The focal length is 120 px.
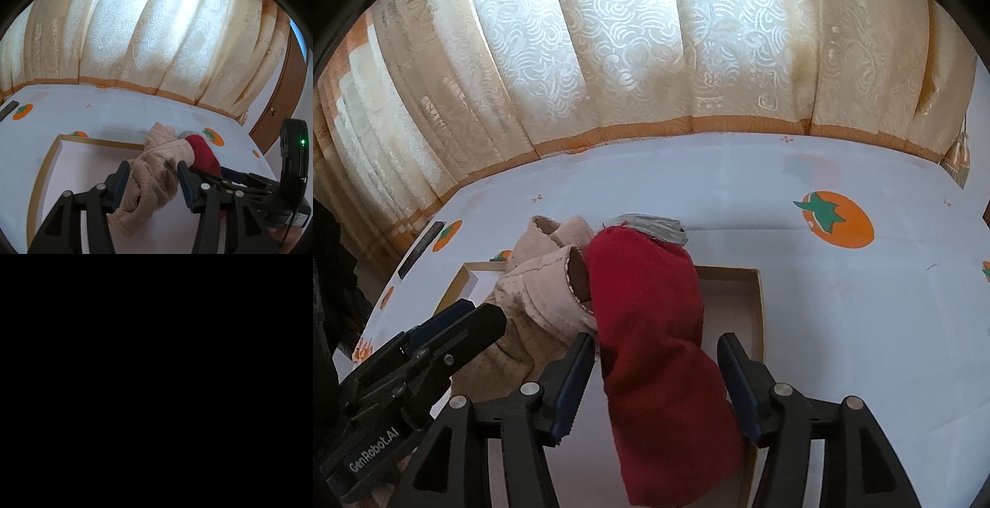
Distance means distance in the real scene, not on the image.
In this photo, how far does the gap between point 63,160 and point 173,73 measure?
41.3 centimetres

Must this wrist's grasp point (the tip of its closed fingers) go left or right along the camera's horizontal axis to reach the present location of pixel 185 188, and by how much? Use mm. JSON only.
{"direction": "right", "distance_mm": 25}

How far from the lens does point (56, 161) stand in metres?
0.14

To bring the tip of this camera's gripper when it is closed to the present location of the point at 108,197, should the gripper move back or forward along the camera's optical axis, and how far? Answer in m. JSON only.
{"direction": "back", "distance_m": 0.063}

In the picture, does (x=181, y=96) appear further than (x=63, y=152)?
Yes

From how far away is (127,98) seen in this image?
0.37 meters

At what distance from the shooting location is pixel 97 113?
274 millimetres

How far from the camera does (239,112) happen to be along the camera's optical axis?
1.765 ft

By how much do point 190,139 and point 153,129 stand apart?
57mm

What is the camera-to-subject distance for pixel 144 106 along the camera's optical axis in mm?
361

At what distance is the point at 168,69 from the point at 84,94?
298mm

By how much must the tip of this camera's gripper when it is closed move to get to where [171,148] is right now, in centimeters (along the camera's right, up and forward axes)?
(2.3, 1.5, 1.5)

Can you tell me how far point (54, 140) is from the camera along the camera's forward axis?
0.477ft

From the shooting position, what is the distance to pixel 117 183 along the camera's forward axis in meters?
0.08

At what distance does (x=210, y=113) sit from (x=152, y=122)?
0.33 metres

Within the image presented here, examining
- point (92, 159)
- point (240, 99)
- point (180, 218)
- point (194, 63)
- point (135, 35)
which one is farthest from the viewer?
point (240, 99)

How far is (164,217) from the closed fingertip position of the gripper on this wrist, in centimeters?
8.6

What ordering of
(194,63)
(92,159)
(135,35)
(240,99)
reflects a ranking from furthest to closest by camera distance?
1. (240,99)
2. (194,63)
3. (135,35)
4. (92,159)

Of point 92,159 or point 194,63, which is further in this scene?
point 194,63

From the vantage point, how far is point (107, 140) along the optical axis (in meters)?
0.18

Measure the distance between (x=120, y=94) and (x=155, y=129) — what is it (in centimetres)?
28.3

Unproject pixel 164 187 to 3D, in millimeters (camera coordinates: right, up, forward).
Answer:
(12, -61, 125)

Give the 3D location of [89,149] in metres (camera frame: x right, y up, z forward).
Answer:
(-0.107, -0.027, 0.180)

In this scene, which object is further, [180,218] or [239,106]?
[239,106]

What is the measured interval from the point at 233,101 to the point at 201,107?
0.18 metres

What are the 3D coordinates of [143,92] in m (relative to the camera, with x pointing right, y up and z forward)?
(-0.036, 0.157, 0.441)

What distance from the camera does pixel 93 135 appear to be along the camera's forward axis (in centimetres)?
21.8
